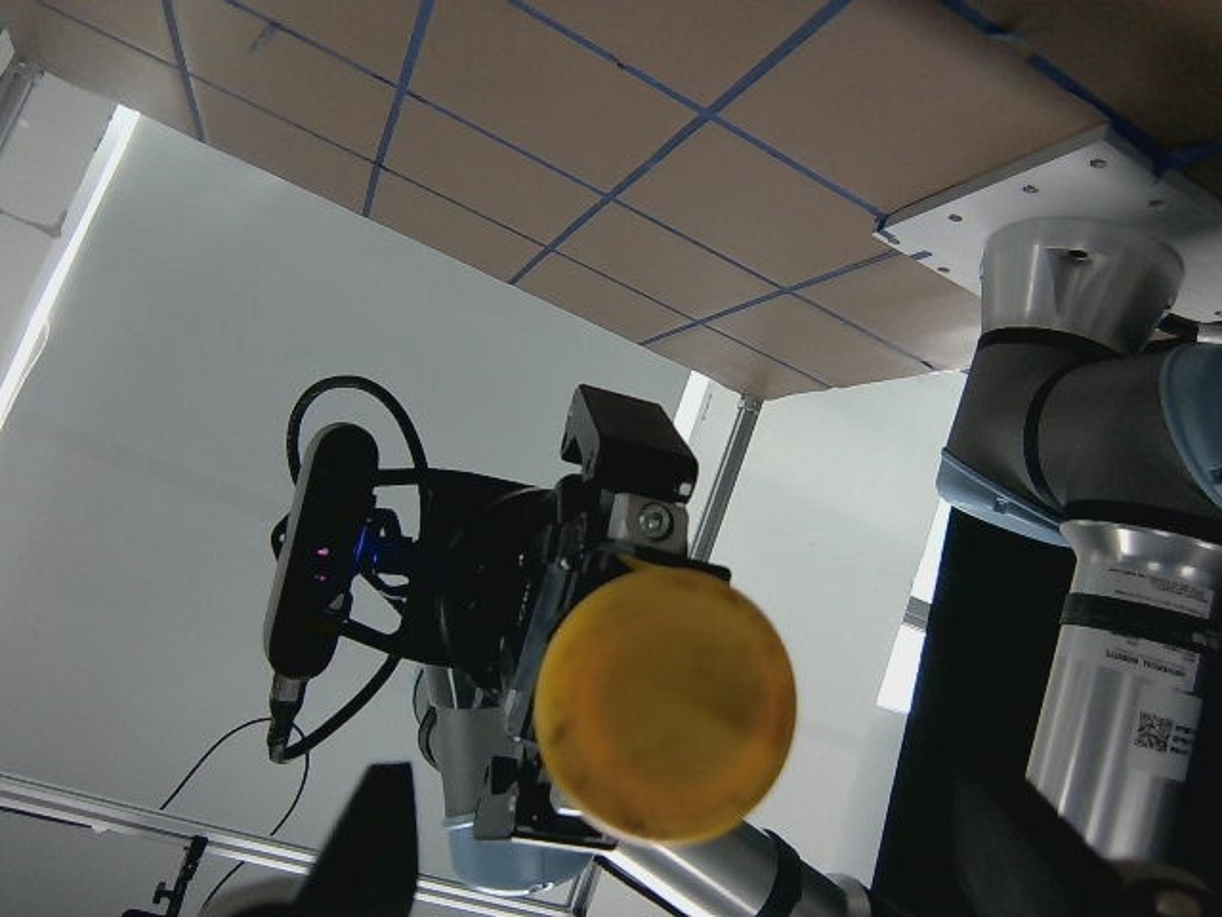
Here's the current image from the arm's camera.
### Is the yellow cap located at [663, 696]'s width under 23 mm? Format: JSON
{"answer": false}

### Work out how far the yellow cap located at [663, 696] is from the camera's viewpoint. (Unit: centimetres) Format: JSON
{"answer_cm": 13.9}

